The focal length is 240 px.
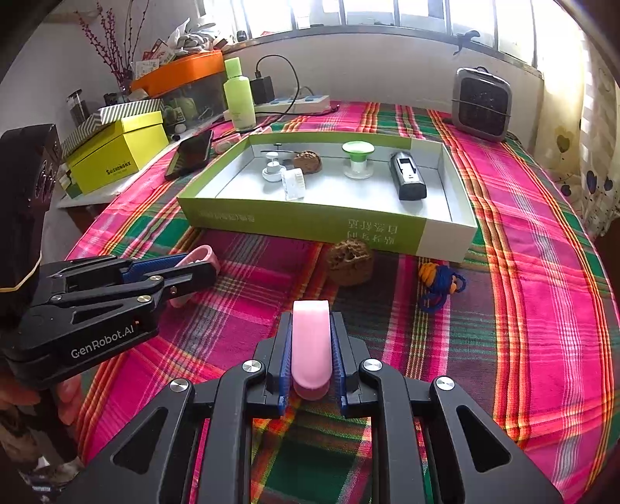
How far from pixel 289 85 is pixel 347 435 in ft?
2.441

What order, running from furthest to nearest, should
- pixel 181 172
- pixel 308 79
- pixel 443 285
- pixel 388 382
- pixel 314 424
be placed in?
1. pixel 308 79
2. pixel 181 172
3. pixel 443 285
4. pixel 314 424
5. pixel 388 382

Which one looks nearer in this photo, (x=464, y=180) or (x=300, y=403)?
(x=300, y=403)

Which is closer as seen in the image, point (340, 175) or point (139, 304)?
point (139, 304)

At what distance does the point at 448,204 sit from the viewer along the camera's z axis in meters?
0.189

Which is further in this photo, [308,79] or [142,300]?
[308,79]

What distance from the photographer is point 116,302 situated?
0.080 metres

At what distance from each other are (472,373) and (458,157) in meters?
0.277

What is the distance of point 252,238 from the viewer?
0.631ft

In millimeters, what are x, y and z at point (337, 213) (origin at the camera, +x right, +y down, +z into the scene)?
(19, -30, 151)

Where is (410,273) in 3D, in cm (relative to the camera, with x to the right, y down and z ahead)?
(7.0, 0.9, 15.1)

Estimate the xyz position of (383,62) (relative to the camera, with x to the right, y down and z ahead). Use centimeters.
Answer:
(19.3, -50.4, 43.0)

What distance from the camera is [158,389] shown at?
4.54 inches

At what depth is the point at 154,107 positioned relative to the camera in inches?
15.64

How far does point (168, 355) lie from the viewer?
132 mm

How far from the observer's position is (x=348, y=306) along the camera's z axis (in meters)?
0.143

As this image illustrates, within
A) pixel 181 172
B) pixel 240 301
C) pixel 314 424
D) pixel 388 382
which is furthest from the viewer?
pixel 181 172

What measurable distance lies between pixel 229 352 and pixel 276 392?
0.072m

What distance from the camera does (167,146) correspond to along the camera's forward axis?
46.4 cm

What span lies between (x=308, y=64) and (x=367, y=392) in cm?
71.4

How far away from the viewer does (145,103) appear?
0.365 meters

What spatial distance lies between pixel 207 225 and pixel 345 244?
13.1 cm
